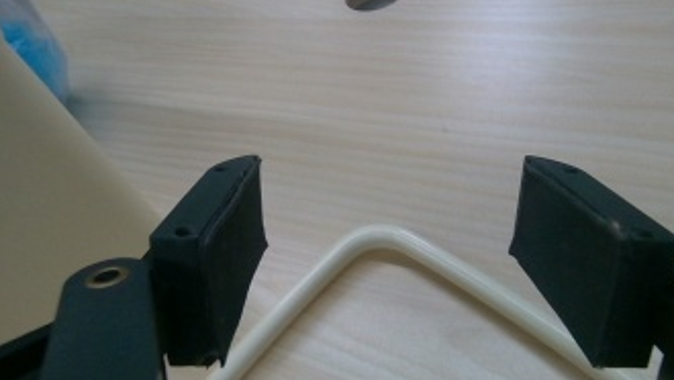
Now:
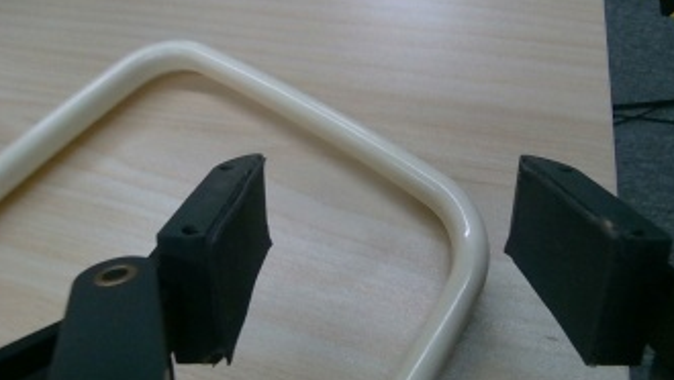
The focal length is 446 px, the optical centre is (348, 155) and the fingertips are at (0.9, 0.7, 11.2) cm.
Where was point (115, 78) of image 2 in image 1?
[336, 256]
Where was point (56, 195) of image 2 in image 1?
[290, 359]
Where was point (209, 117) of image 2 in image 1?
[402, 288]
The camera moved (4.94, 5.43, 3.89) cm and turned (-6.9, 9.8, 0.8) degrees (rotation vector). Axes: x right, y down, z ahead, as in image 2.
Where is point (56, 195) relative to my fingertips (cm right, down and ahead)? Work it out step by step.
Match in image 1: (290, 359)
Lens distortion: small
Without the rotation = (290, 359) rotated by (6.9, -9.8, -0.8) degrees = (217, 304)
Parallax in x = 217 - 56 = 161 px
Pixels from centre = 217 - 348 = -131 px
Depth = (focal length · move right - pixels from centre · move ahead) / parallax = (446 · 4.94 - (-131) · 3.89) / 161 = (2203.24 - (-509.59)) / 161 = 2712.83 / 161 = 16.8 cm
Right of the camera = (x - centre x) · depth / focal length = (56 - 348) · 16.8 / 446 = -11.0 cm
Down from the camera = (y - centre y) · depth / focal length = (195 - 155) · 16.8 / 446 = 1.5 cm
Offset = (right, down, depth) - fingertips = (-11.0, 1.5, 16.8) - (0.9, 0.7, 11.2) = (-11.9, 0.8, 5.6) cm
Would the fingertips close on that exact spot? no
